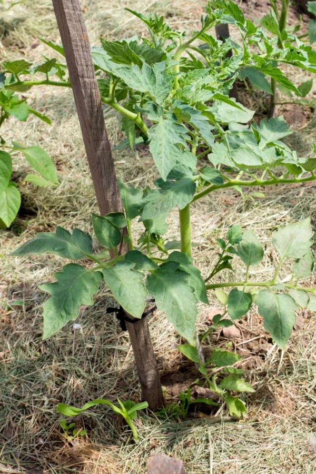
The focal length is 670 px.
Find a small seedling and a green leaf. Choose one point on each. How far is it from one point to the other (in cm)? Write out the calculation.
Small seedling: pixel (121, 410), depth ~ 84.8 cm
Green leaf: pixel (174, 297), depth ~ 68.9 cm
Gap across the image ~ 17.0 cm
Depth gap = 84.8 - 68.9 = 15.9 cm
Total distance = sqrt(gap across the image**2 + depth gap**2) = sqrt(17.0**2 + 15.9**2) = 23.3 cm
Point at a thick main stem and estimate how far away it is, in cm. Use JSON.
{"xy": [185, 229], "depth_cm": 79.0}
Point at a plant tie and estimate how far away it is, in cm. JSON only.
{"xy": [126, 317], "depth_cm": 80.9}
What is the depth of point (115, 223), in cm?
73.2
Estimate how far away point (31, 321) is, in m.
1.031
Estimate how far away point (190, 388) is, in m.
0.925
